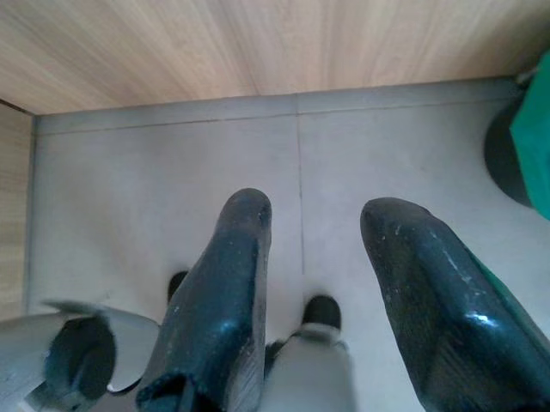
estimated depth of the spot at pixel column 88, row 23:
41.0 cm
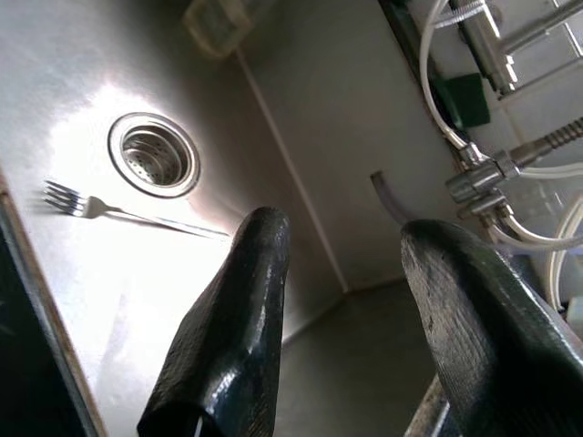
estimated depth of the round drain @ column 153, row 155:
42.3 cm
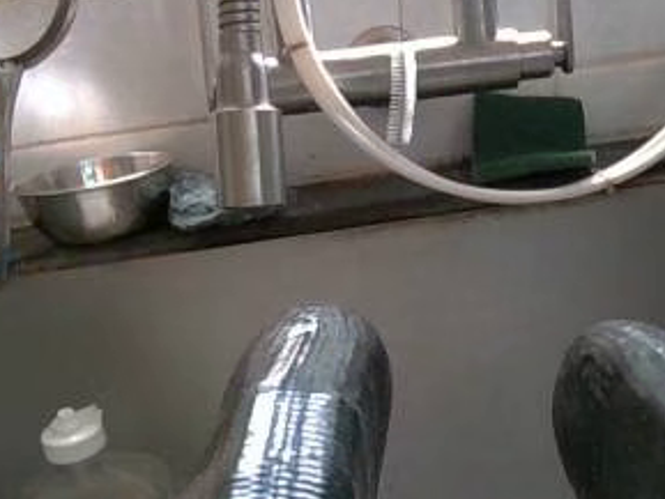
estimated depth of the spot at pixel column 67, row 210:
48.8 cm
